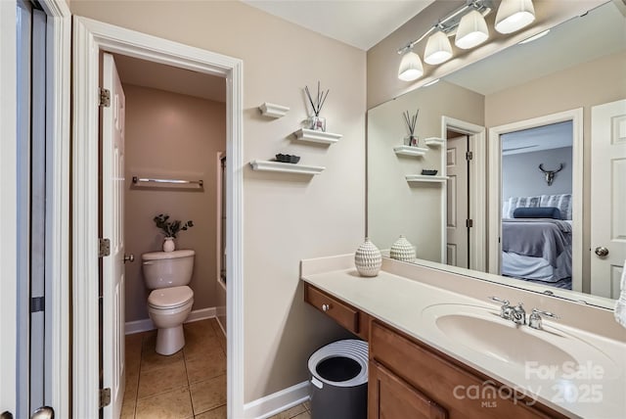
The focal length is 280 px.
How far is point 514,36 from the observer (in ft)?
4.11

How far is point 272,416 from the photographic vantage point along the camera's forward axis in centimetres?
169

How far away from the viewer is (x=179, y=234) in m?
2.95

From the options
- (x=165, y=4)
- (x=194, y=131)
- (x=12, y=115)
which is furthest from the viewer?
(x=194, y=131)

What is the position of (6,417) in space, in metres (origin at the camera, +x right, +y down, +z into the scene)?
(-0.47, 0.32, 0.43)

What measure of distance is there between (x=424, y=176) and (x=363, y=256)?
64 centimetres

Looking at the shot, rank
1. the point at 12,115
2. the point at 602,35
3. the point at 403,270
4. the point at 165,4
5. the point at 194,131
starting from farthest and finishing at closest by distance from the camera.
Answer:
the point at 194,131 > the point at 403,270 > the point at 165,4 > the point at 602,35 > the point at 12,115

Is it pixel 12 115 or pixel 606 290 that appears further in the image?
pixel 606 290

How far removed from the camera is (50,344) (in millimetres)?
1149

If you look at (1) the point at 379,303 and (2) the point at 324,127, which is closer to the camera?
(1) the point at 379,303

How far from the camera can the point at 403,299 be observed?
1.37m

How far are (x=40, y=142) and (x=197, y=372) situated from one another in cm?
183

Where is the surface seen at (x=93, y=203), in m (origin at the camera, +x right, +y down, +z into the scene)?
(-1.01, -0.03, 1.27)

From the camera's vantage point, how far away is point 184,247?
116 inches

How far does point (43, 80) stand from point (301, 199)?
130 cm

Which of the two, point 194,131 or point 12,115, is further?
point 194,131

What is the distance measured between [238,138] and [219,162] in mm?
1636

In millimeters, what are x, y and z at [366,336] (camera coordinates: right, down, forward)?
(244, 581, 1271)

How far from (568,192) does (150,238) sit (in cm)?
319

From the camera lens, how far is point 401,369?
107cm

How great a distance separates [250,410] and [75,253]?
127cm

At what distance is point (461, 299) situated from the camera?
54.4 inches

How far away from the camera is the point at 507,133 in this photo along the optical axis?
4.35 feet
